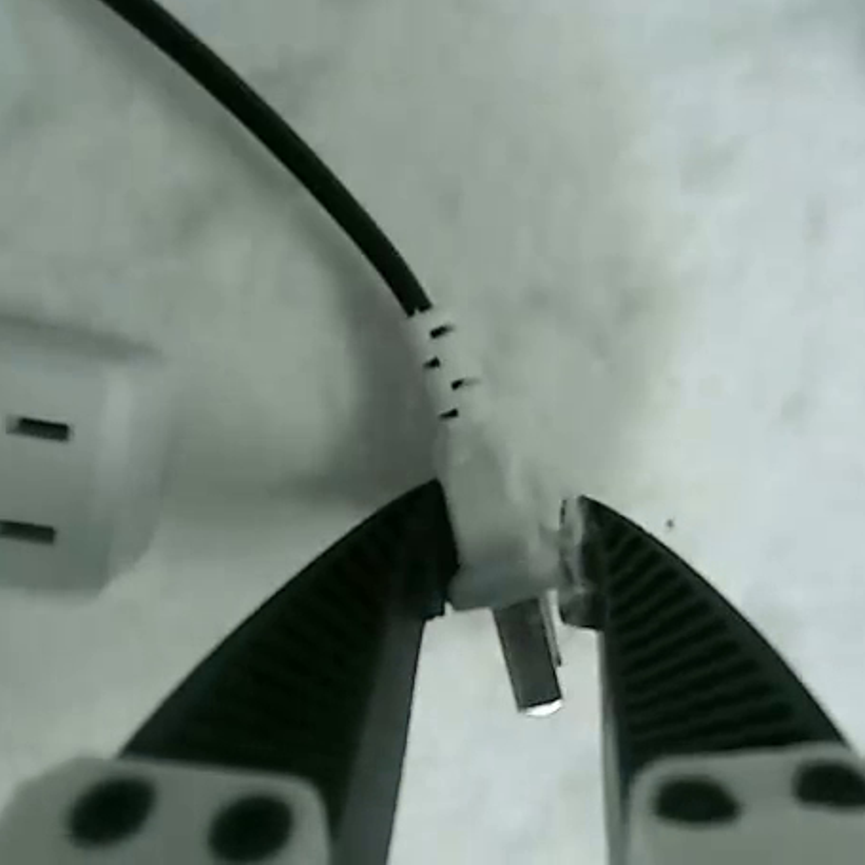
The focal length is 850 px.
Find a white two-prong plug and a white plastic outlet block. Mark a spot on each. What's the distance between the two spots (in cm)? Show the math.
White two-prong plug: at (470, 476), depth ≈ 11.4 cm
White plastic outlet block: at (33, 449), depth ≈ 10.7 cm
Difference across the image ≈ 5.4 cm
Depth difference = 11.4 - 10.7 = 0.7 cm
Distance = √(difference across the image² + depth difference²) = √(5.4² + 0.7²) = 5.4 cm
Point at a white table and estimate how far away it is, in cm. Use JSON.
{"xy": [833, 238], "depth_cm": 13.0}
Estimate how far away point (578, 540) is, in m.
0.120
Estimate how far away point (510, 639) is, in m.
0.117
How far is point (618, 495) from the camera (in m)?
0.129
